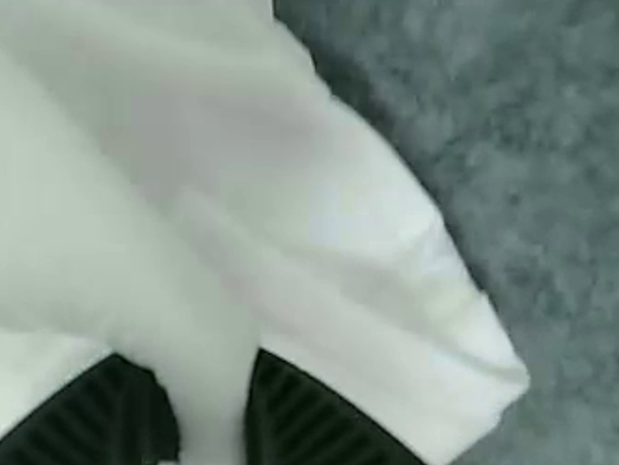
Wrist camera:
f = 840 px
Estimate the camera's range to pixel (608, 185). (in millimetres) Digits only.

175

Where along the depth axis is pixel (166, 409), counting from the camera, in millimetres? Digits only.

131

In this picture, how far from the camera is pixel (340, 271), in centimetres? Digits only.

16

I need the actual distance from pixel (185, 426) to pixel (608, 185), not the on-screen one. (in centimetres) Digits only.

10

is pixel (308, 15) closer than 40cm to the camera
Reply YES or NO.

YES.

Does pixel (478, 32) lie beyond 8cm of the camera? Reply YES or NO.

YES.

